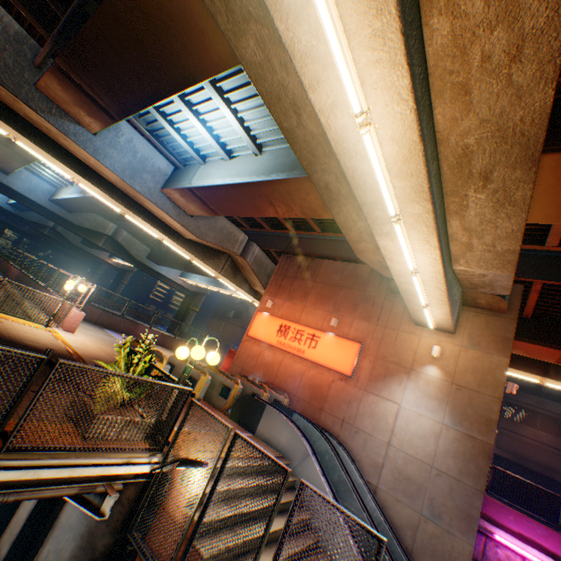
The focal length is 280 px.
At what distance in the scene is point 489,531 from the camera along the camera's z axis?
11.2m

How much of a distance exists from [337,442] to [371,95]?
11749 millimetres

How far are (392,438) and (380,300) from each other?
588 centimetres

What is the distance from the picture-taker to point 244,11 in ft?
13.9

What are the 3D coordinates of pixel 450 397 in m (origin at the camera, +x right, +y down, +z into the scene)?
(6.37, 4.37, 10.48)

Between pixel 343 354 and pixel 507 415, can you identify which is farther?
pixel 507 415

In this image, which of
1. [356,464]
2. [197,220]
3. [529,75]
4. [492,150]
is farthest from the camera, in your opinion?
[197,220]

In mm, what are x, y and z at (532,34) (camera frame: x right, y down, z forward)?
(2897, -2827, 3225)

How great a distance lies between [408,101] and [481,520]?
15763mm

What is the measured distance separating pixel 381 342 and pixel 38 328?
13676 millimetres

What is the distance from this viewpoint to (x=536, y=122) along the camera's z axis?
4000 mm

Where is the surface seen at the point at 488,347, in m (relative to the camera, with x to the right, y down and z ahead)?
(7.85, 2.53, 10.58)

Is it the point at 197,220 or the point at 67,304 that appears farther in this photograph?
the point at 197,220

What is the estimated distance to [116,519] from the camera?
4957 millimetres

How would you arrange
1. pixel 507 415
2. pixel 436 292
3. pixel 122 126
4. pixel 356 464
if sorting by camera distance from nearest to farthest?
1. pixel 436 292
2. pixel 356 464
3. pixel 122 126
4. pixel 507 415

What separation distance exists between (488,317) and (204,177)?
42.4 feet

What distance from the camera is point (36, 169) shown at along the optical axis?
82.8 ft

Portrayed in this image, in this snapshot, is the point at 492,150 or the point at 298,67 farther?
the point at 492,150

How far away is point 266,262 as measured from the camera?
20.8 metres

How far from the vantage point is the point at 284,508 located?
6828mm

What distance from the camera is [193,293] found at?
1721 inches

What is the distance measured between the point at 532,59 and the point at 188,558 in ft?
27.8

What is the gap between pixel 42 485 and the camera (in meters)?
3.97
